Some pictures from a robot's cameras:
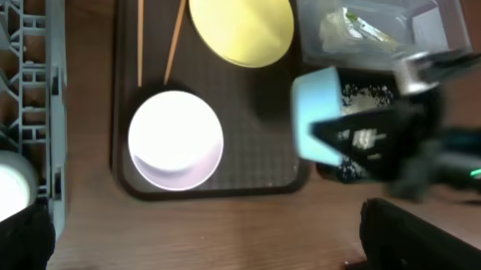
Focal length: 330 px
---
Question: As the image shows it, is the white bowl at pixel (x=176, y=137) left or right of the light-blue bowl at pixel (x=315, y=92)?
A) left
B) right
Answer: A)

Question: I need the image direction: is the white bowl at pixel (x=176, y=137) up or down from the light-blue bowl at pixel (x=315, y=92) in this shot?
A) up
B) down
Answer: B)

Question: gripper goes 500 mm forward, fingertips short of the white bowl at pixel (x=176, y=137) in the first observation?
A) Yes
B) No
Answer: B)

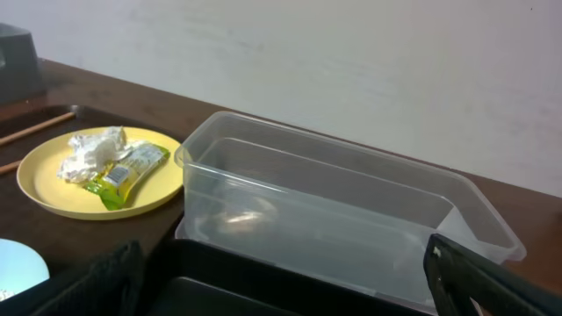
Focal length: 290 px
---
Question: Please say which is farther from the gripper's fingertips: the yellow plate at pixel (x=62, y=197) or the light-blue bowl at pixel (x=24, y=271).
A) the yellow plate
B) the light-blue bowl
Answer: A)

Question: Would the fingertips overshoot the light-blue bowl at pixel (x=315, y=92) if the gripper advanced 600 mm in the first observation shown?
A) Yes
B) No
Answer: A)

